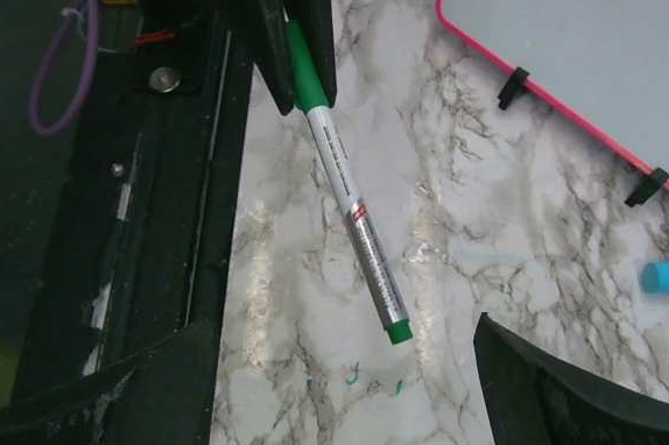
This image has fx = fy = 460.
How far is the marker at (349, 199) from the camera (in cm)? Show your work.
Real span ≈ 13.2 cm
Edges: (288, 35), (402, 341)
Apparent span = √((402 - 288)² + (341 - 35)²) = 327 px
Depth = focal length · real span / apparent span = 460 · 13.2 / 327 = 18.6 cm
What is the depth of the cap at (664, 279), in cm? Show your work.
Real span ≈ 2.3 cm
Edges: (664, 262), (664, 291)
Apparent span = 291 - 262 = 29 px
Depth = focal length · real span / apparent span = 460 · 2.3 / 29 = 36.5 cm
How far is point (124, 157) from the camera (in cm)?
41.7
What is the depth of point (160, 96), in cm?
43.8
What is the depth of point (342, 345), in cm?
36.4
